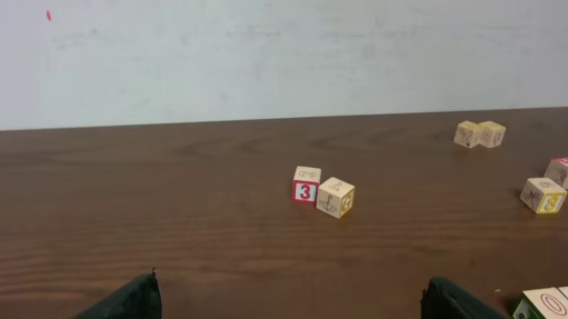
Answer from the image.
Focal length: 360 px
Viewed from the camera, which direction does the pale cream block at <546, 315> move if it trades places with the red-faced cube at <306, 180>: left or right? Answer in JSON.
=> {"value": "left"}
In the image, which direction should the red-faced cube at <306, 180> be nudged to increase its distance from the pale cream block at <546, 315>, right or left? Answer in JSON.
=> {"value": "left"}
Adding atmospheric haze in post, where far objects fade toward gray, which of the red-faced cube at <306, 180> or the pale cream block at <546, 315> would fade more toward gray? Answer in JSON.
=> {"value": "the red-faced cube"}
Suppose the wrist-camera picture is spun 180 degrees. Of the red-faced cube at <306, 180> or the pale cream block at <546, 315>, which ends up closer to the image's top? Answer in JSON.
=> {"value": "the pale cream block"}
If a photographer sorted just the pale cream block at <546, 315> and the red-faced cube at <306, 180> into near and far layers, would the red-faced cube at <306, 180> go in the background or the foreground? Answer in JSON.
=> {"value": "the background"}
